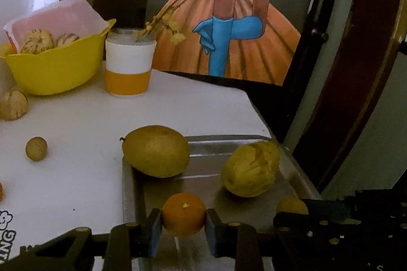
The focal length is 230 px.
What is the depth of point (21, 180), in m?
0.199
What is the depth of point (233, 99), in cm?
43.5
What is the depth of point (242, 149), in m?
0.215
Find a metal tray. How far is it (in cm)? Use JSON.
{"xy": [292, 167], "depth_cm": 25.7}
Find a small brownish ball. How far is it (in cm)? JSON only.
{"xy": [36, 148], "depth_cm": 21.5}
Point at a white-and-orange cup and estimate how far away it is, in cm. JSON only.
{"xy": [129, 68], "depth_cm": 32.9}
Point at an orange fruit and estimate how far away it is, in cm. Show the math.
Position in the image: (183, 213)
Endpoints: (180, 192), (188, 237)
Size in the image = √((188 − 180)² + (237 − 192)²) = 46 px
True size ≈ 2.9 cm
Distance = focal length × true size ÷ size in the image = 230 × 2.9 ÷ 46 = 14.5 cm
